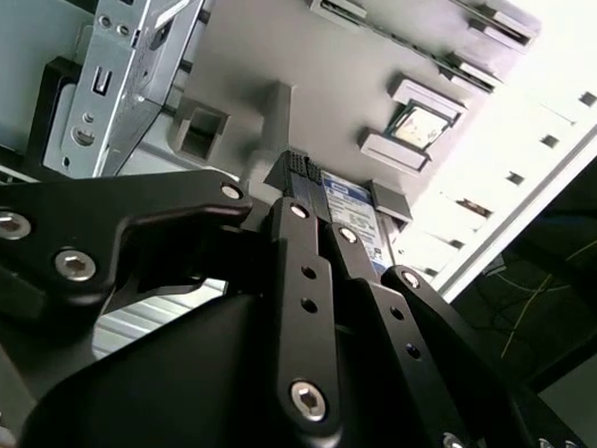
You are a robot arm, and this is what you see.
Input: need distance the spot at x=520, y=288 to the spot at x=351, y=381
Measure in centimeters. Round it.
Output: approx 163 cm
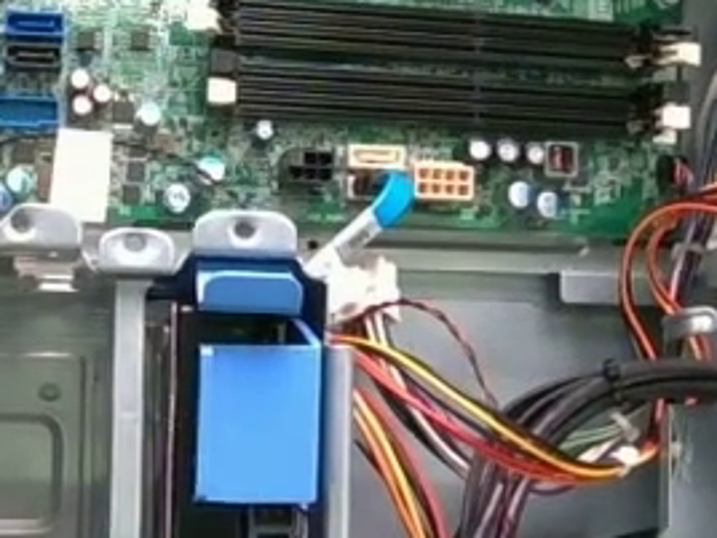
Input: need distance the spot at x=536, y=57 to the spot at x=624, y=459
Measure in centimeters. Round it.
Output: approx 12 cm
